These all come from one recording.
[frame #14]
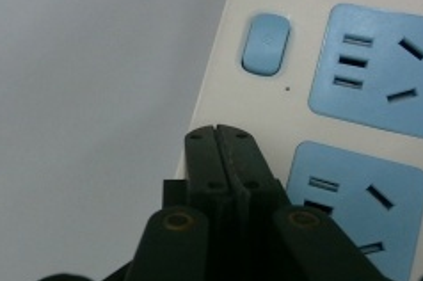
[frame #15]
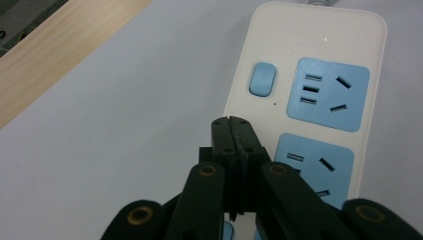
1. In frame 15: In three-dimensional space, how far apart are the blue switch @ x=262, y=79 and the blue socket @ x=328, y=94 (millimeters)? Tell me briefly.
Looks like 34 millimeters.
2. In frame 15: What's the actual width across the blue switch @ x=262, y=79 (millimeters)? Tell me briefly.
12 millimeters or so.
